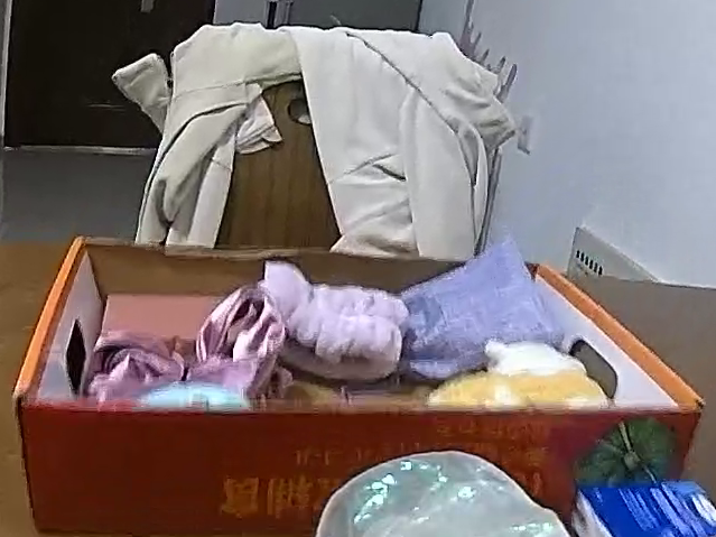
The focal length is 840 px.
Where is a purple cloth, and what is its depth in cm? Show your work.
Location: (483, 301)
Edge pixels: (402, 363), (539, 293)
Apparent size = √((539 - 402)² + (363 - 293)²) = 154 px
Real size ≈ 9.9 cm
Depth = focal length × real size / apparent size = 840 × 9.9 / 154 = 54.0 cm
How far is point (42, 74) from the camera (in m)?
4.077
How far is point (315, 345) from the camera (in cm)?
49.6
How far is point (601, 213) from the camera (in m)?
1.675
